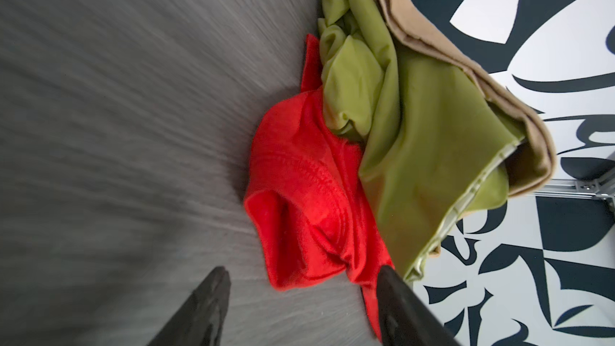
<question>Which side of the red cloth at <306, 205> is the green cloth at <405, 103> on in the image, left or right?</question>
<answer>right</answer>
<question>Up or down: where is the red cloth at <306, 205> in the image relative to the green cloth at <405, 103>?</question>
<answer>down</answer>
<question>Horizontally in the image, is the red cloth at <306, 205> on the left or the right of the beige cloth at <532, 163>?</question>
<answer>left</answer>
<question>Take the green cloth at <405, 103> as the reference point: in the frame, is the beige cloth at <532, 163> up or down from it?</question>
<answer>down</answer>
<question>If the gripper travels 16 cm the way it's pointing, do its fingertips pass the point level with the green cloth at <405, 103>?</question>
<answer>Yep.</answer>
